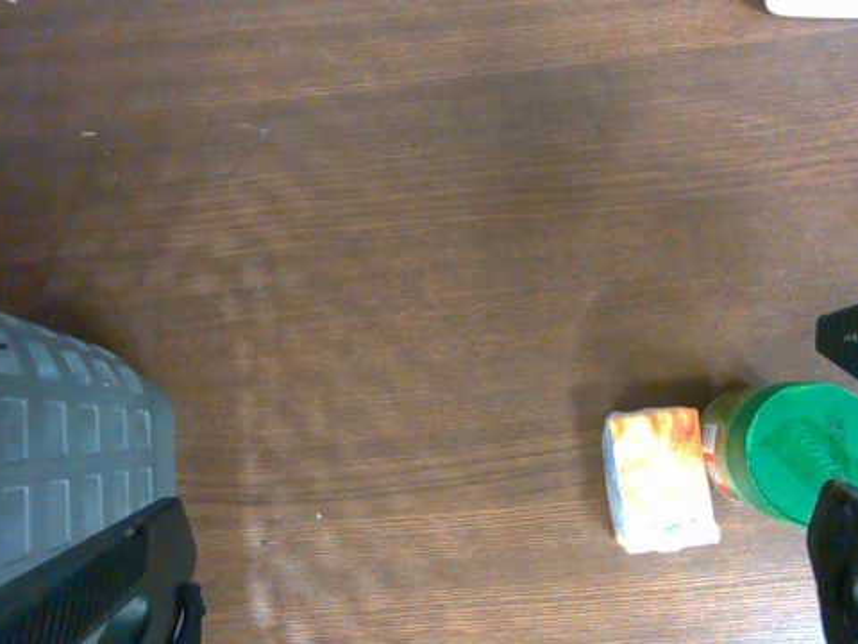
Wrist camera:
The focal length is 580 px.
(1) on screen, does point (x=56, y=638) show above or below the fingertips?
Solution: below
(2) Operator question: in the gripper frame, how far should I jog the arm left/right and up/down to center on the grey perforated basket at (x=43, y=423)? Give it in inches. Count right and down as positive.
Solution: [-7.3, 2.8]
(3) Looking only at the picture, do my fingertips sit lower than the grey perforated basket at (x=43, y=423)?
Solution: yes
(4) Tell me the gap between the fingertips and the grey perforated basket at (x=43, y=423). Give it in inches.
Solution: 9.3
